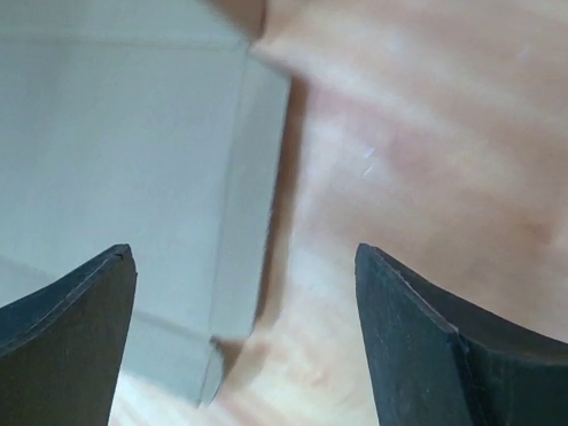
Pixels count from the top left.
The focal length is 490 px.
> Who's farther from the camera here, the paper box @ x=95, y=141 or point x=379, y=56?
the paper box @ x=95, y=141
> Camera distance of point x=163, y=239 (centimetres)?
23.5 cm
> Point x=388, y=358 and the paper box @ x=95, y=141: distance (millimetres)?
192 mm
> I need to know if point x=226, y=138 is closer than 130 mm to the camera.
no
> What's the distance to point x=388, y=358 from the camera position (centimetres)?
11.5 cm
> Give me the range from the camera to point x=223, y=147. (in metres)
0.216 m
